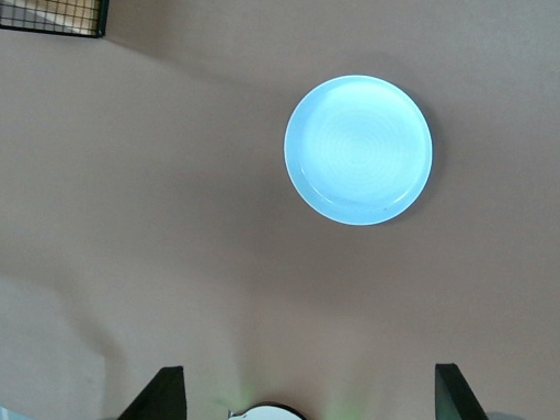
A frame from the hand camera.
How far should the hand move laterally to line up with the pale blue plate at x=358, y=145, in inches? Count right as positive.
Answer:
+1.6
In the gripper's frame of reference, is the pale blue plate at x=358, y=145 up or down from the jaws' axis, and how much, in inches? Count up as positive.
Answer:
+4.2
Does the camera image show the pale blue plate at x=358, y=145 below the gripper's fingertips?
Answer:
no
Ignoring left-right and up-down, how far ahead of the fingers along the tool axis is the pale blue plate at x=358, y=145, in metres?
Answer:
0.378
